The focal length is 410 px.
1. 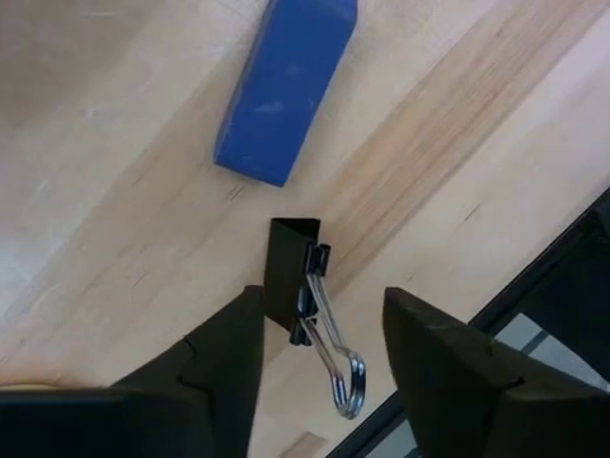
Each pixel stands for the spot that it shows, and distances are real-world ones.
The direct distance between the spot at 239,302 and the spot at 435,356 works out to 1.7 inches.
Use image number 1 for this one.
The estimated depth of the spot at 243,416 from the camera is 3.1 inches.
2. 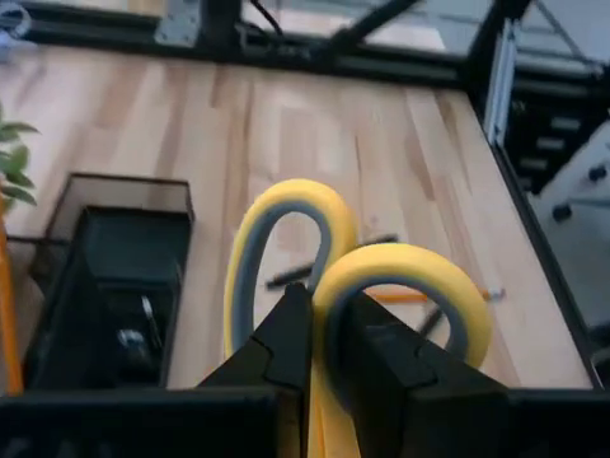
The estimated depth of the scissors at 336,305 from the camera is 3.7 inches.
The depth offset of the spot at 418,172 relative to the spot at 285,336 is 17.0 inches.
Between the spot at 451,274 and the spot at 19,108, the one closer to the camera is the spot at 451,274.
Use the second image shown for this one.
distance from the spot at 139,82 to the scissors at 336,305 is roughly 20.3 inches
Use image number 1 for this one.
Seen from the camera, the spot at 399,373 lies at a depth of 3.7 inches.
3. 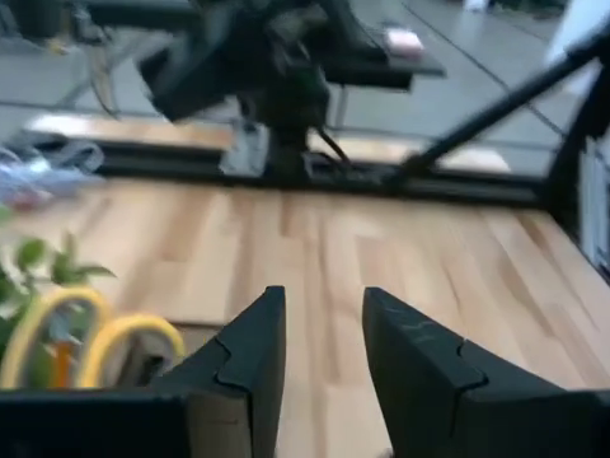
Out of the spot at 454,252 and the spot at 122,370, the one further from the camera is the spot at 454,252.
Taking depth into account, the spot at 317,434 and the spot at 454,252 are 11.1 inches apart.
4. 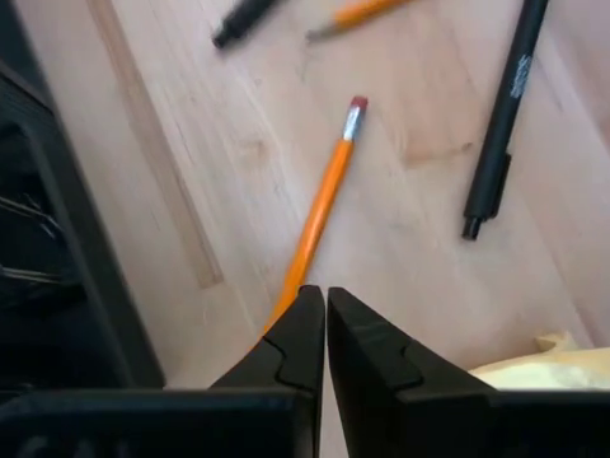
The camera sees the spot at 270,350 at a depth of 2.7 inches.
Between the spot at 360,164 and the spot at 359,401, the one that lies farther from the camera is the spot at 360,164.
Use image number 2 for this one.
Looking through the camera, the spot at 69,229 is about 13.4 inches away.
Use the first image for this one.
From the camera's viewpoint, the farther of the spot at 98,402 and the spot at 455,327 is the spot at 455,327.
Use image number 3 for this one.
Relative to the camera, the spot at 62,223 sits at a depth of 17.1 inches.
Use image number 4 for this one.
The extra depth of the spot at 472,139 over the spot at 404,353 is 4.7 inches.
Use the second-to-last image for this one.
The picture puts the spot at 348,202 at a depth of 21.3 inches.
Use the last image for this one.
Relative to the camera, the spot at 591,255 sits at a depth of 7.2 inches.
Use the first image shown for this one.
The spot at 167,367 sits 2.5 inches from the camera.
